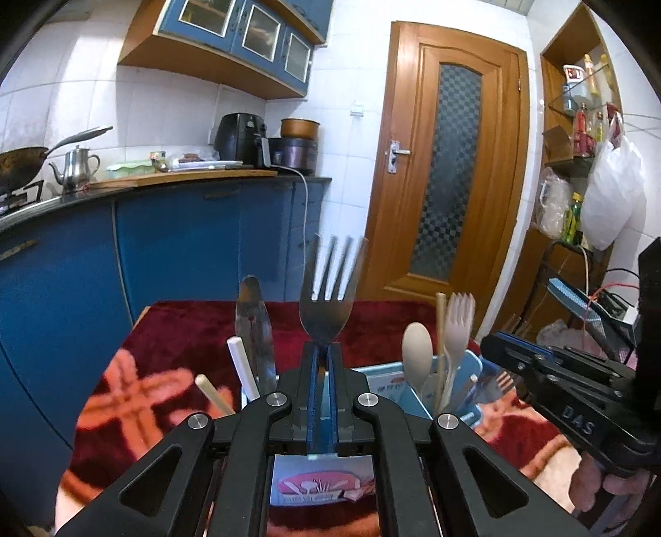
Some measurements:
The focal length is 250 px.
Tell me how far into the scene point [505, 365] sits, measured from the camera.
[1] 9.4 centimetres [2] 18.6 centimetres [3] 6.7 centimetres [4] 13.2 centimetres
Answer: 4
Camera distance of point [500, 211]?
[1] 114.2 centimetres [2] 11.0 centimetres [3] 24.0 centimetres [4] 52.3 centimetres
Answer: 1
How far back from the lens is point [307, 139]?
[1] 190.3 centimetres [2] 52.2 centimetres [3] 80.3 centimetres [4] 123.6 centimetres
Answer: 4
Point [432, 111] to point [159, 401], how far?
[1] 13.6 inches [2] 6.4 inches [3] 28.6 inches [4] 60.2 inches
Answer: 4
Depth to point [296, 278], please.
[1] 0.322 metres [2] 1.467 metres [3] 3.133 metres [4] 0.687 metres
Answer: 2
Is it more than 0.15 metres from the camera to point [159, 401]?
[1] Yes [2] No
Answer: 1
